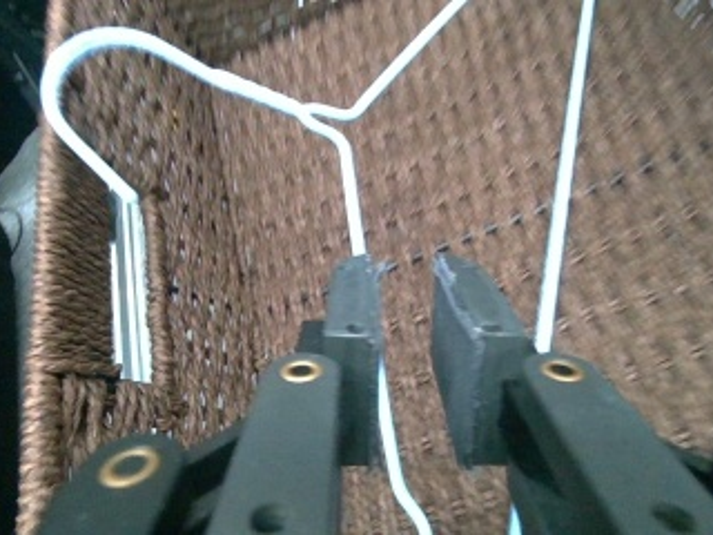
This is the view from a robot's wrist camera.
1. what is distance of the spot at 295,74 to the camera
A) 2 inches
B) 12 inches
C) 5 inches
B
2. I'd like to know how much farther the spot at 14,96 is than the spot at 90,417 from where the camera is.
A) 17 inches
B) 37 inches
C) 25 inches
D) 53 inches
B
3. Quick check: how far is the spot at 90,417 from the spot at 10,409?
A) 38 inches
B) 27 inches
A
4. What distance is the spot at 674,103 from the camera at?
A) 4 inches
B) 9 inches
B
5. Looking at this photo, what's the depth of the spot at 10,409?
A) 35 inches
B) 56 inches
A
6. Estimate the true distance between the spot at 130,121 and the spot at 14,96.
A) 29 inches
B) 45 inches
B
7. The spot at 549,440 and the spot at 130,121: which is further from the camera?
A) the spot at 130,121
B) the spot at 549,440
A
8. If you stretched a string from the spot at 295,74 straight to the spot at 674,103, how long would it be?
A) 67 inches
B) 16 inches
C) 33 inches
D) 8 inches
D
